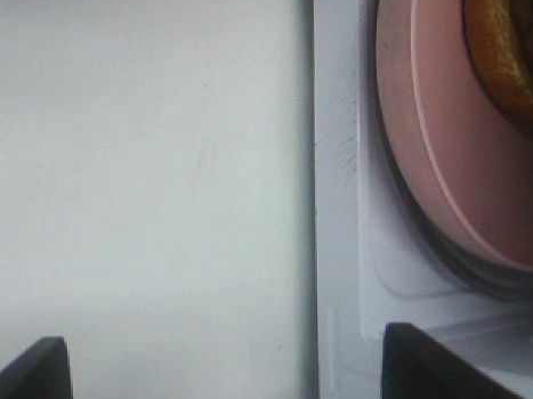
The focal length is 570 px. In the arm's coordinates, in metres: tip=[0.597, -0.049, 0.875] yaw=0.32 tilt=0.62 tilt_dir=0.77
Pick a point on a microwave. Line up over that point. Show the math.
Microwave: pixel (491, 338)
Spot straight below the gripper: (36, 269)
Gap right in the image ≈ 0.220 m
Gap up in the image ≈ -0.050 m
Image right, in the arm's axes = (cos(yaw), sin(yaw)) = (cos(0.32), sin(0.32)) = (0.949, 0.315)
Image up, in the arm's axes = (-sin(yaw), cos(yaw)) = (-0.315, 0.949)
Move = gap right * image right + gap up * image up = 0.220 * (0.949, 0.315) + (-0.050) * (-0.315, 0.949) = (0.225, 0.022) m
Goal = tip + move = (0.597, -0.049) + (0.225, 0.022) = (0.822, -0.027) m
Distance to move = sqrt(0.225^2 + 0.022^2) = 0.226 m
Lined up before the move (within 0.02 m)? 0.226 >= 0.02, so no
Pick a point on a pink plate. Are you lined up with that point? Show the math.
Pink plate: pixel (497, 179)
Spot straight below the gripper: (36, 269)
Gap right in the image ≈ 0.231 m
Gap up in the image ≈ 0.033 m
Image right, in the arm's axes = (cos(yaw), sin(yaw)) = (cos(0.32), sin(0.32)) = (0.949, 0.315)
Image up, in the arm's axes = (-sin(yaw), cos(yaw)) = (-0.315, 0.949)
Move = gap right * image right + gap up * image up = 0.231 * (0.949, 0.315) + 0.033 * (-0.315, 0.949) = (0.209, 0.104) m
Goal = tip + move = (0.597, -0.049) + (0.209, 0.104) = (0.806, 0.055) m
Distance to move = sqrt(0.209^2 + 0.104^2) = 0.233 m
Lined up (within 0.02 m)? 0.233 >= 0.02, so no
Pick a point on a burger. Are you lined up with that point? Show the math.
Burger: pixel (522, 13)
Spot straight below the gripper: (36, 269)
Gap right in the image ≈ 0.209 m
Gap up in the image ≈ 0.113 m
Image right, in the arm's axes = (cos(yaw), sin(yaw)) = (cos(0.32), sin(0.32)) = (0.949, 0.315)
Image up, in the arm's axes = (-sin(yaw), cos(yaw)) = (-0.315, 0.949)
Move = gap right * image right + gap up * image up = 0.209 * (0.949, 0.315) + 0.113 * (-0.315, 0.949) = (0.163, 0.173) m
Goal = tip + move = (0.597, -0.049) + (0.163, 0.173) = (0.760, 0.124) m
Distance to move = sqrt(0.163^2 + 0.173^2) = 0.238 m
Lined up (within 0.02 m)? 0.238 >= 0.02, so no
